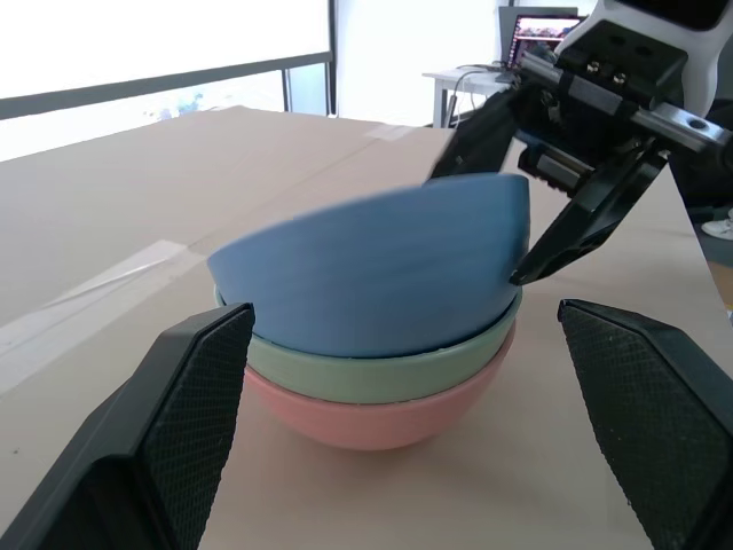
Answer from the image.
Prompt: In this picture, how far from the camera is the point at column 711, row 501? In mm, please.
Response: 60 millimeters.

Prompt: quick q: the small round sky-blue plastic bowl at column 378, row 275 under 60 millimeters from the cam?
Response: No.

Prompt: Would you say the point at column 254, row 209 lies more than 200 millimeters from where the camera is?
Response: Yes.

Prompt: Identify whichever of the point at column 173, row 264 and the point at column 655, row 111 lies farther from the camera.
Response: The point at column 173, row 264.

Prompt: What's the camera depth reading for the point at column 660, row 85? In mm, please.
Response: 155 millimeters.

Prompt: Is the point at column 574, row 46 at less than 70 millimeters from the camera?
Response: No.

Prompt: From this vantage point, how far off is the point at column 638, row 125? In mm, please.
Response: 159 millimeters.

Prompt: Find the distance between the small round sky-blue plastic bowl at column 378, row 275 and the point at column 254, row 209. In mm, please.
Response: 344 millimeters.

